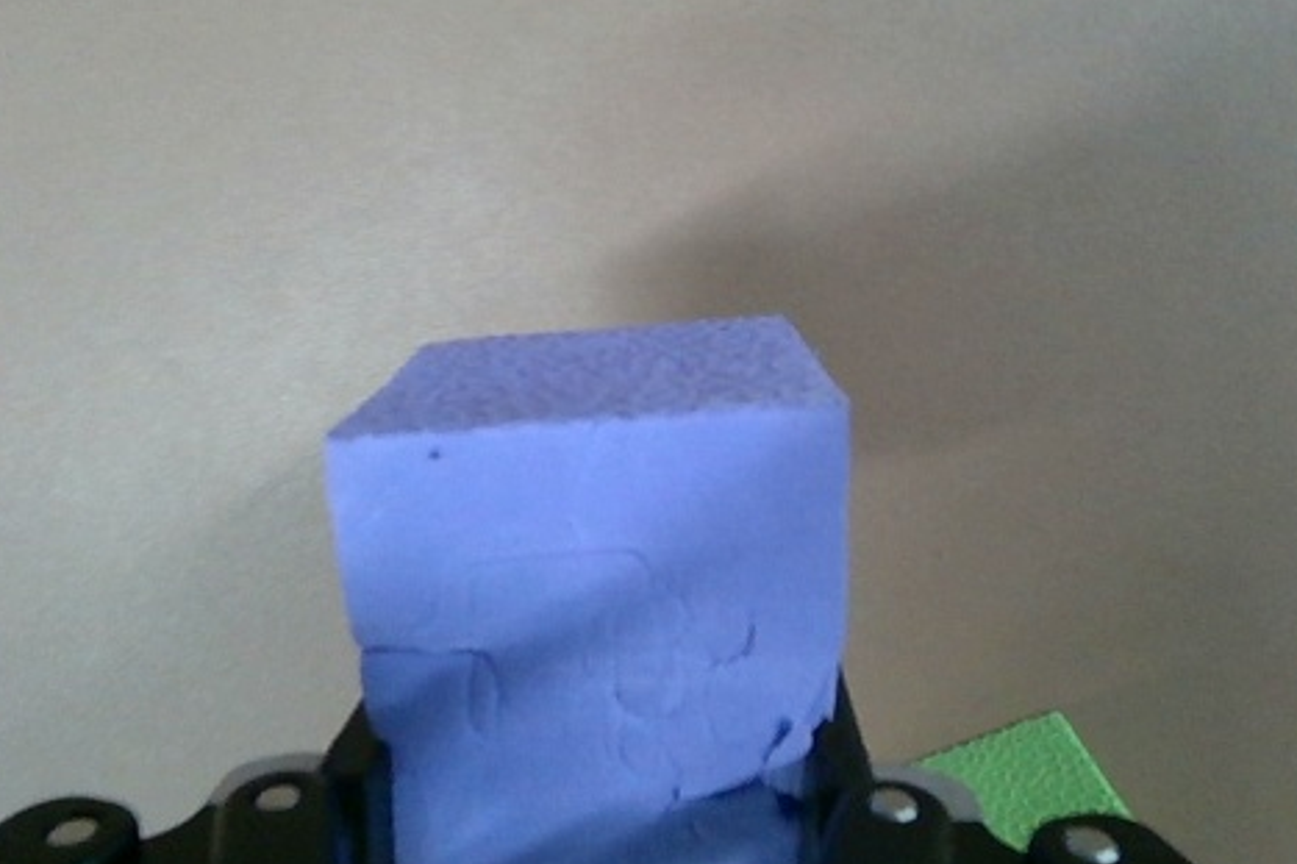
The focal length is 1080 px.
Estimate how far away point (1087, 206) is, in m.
0.25
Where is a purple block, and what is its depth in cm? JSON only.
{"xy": [590, 523], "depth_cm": 12.2}
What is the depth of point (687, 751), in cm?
12.7
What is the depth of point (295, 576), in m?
0.27
